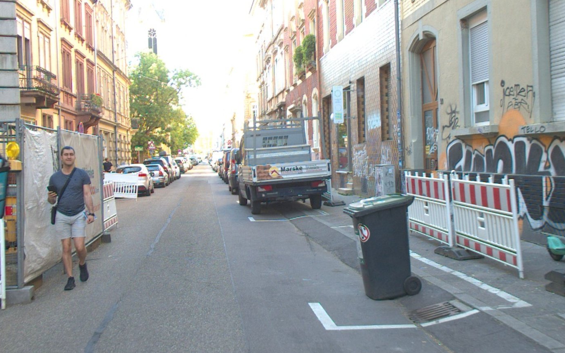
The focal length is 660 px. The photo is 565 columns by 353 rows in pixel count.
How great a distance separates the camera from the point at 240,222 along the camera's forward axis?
51.3ft

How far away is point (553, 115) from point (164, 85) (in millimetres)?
70220

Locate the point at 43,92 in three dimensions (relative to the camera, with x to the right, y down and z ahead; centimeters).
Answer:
(-901, -303, 2476)

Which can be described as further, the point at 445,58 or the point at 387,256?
the point at 445,58

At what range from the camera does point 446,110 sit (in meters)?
13.7

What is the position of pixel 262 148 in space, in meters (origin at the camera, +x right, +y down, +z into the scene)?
(-0.57, -0.76, 18.98)

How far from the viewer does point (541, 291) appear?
6599 millimetres

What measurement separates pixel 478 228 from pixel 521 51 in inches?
128

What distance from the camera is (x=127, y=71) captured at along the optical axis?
2391 inches

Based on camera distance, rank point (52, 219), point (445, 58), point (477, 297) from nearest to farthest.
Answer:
point (477, 297)
point (52, 219)
point (445, 58)

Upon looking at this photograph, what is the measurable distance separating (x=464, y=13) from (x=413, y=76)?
3.58 m

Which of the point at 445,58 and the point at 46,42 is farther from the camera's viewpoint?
the point at 46,42

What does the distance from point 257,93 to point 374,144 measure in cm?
4436

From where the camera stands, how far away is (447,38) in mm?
13492

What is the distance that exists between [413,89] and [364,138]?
5.75 meters

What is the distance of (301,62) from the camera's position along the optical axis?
33.0m

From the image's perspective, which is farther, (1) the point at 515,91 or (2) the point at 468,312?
(1) the point at 515,91

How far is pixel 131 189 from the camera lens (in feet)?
85.9

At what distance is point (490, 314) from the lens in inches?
236

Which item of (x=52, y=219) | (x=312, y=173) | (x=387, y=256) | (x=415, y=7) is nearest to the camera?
(x=387, y=256)

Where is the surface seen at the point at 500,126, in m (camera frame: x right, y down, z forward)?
(3.70, -0.82, 11.15)

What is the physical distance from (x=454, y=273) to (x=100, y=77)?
40404 mm

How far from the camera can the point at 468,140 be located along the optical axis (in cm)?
1262
